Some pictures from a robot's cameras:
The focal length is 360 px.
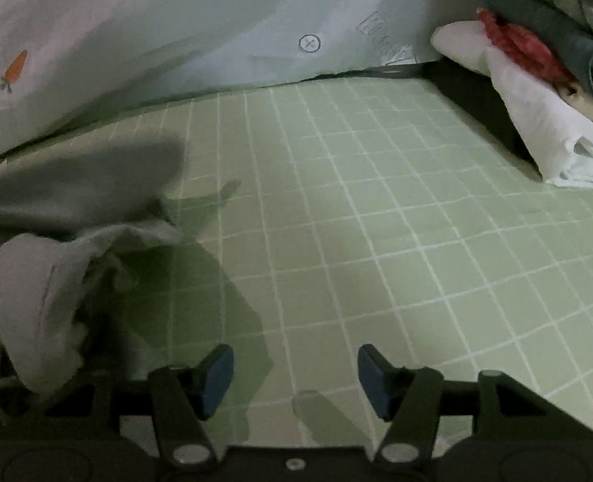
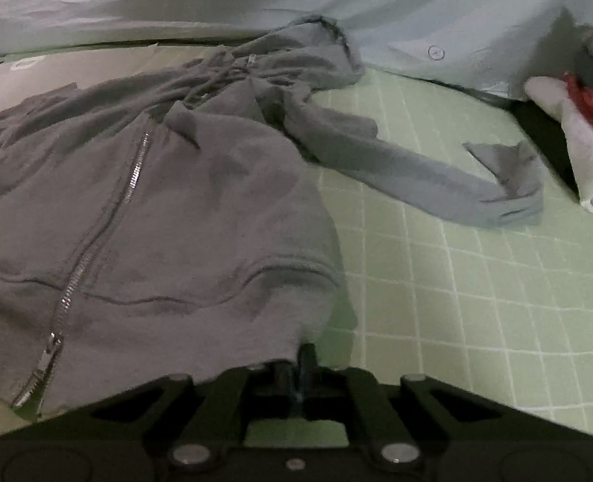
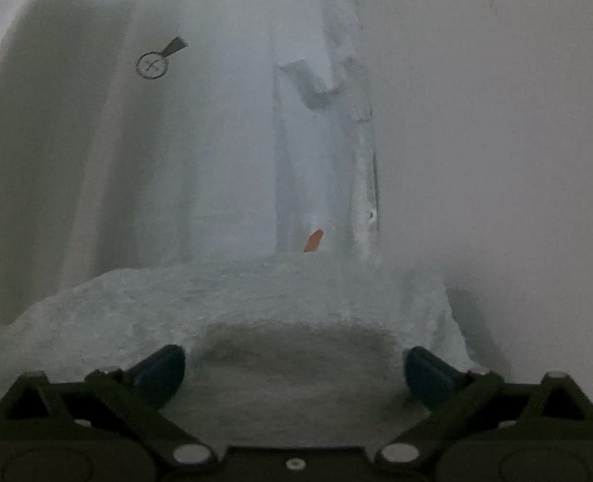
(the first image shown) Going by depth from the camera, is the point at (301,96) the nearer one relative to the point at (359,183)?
No
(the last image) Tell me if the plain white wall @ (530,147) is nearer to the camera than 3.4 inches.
No
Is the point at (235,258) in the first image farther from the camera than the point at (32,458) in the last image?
Yes
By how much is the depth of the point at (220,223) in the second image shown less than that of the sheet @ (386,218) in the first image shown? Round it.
2 inches
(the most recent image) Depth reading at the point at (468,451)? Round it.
2 inches
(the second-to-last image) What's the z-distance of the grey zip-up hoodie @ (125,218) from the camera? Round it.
10 inches
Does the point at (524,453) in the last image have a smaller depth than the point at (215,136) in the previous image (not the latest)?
Yes
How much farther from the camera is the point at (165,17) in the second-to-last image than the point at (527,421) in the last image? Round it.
18 inches
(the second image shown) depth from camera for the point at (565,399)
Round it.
7 inches
